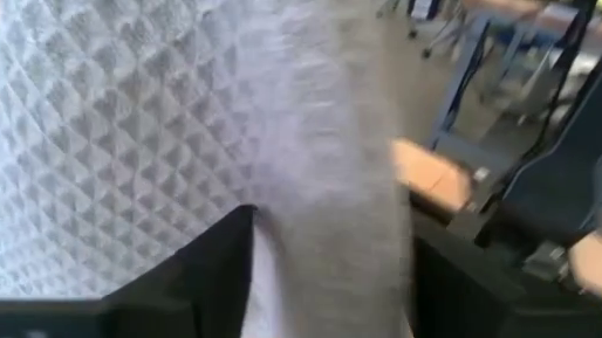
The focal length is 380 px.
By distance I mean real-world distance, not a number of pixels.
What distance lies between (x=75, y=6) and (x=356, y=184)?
0.281ft

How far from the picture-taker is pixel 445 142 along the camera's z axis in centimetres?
225.4

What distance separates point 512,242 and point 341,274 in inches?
14.67

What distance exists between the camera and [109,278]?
0.130m

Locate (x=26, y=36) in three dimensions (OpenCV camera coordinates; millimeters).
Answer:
(-79, -38, 103)

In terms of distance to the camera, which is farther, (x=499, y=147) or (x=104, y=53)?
(x=499, y=147)

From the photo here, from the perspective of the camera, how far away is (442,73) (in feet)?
8.975

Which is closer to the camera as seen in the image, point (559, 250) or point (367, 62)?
point (367, 62)

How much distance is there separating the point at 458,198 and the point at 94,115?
634 mm

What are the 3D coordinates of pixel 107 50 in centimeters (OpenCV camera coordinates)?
(-5.2, -3.2, 9.9)

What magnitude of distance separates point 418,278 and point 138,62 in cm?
8.8

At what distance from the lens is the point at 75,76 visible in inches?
4.04

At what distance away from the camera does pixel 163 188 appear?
0.365 feet

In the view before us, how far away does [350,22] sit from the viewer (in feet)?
0.255

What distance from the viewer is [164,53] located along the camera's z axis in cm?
9.7

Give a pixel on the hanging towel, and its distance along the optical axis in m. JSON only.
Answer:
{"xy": [330, 250], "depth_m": 0.090}

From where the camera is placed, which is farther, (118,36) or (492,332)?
(118,36)

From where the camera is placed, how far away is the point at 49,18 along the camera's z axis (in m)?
0.100
